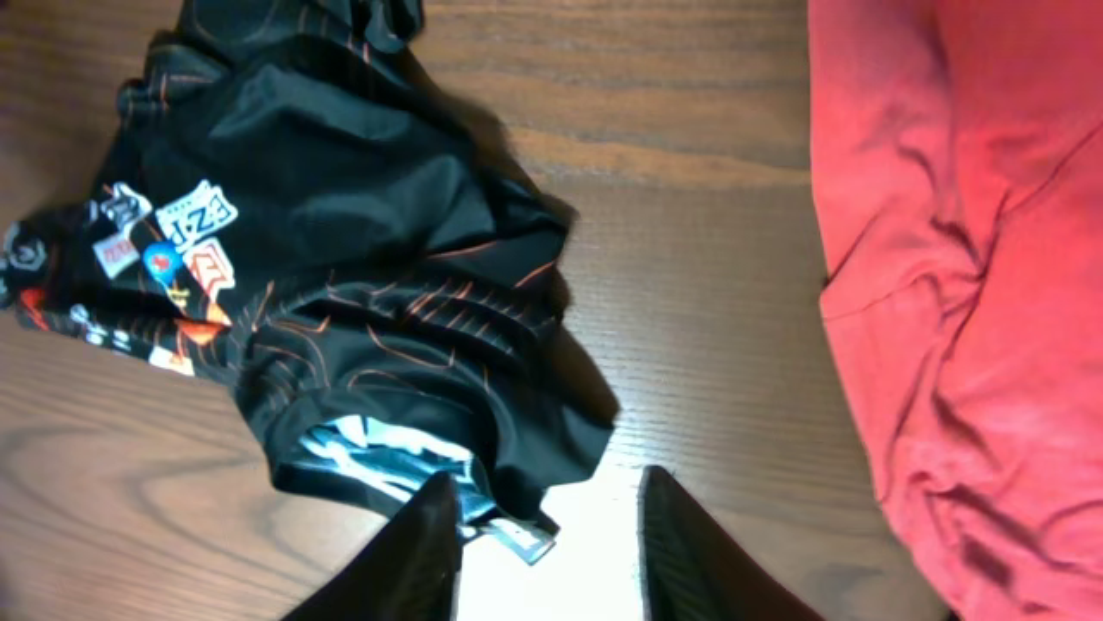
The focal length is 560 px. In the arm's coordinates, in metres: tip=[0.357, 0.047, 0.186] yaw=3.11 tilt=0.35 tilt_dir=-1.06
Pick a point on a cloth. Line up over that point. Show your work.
Cloth: pixel (297, 256)
Going straight down, the gripper lands at: (619, 326)
Error right in the picture ≈ -0.144 m
Error up in the picture ≈ 0.036 m
Picture right, in the arm's axes = (cos(yaw), sin(yaw)) = (cos(3.11), sin(3.11)) = (-1.000, 0.032)
Picture up, in the arm's axes = (-sin(yaw), cos(yaw)) = (-0.032, -1.000)
Move = error right × picture right + error up × picture up = -0.144 × (-1.000, 0.032) + 0.036 × (-0.032, -1.000) = (0.143, -0.041) m
Goal = tip + move = (0.357, 0.047) + (0.143, -0.041) = (0.500, 0.006) m
Length of the move = √(0.143² + (-0.041)²) = 0.149 m
Lined up to begin with (within 0.02 m)? 0.149 ≥ 0.02, so no
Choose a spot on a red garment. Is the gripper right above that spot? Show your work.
Red garment: pixel (959, 80)
Going straight down, the gripper lands at: (619, 326)
Error right in the picture ≈ 0.139 m
Error up in the picture ≈ 0.112 m
Picture right, in the arm's axes = (cos(yaw), sin(yaw)) = (cos(3.11), sin(3.11)) = (-1.000, 0.032)
Picture up, in the arm's axes = (-sin(yaw), cos(yaw)) = (-0.032, -1.000)
Move = error right × picture right + error up × picture up = 0.139 × (-1.000, 0.032) + 0.112 × (-0.032, -1.000) = (-0.143, -0.108) m
Goal = tip + move = (0.357, 0.047) + (-0.143, -0.108) = (0.214, -0.061) m
Length of the move = √((-0.143)² + (-0.108)²) = 0.179 m
Lined up (within 0.02 m)? 0.179 ≥ 0.02, so no
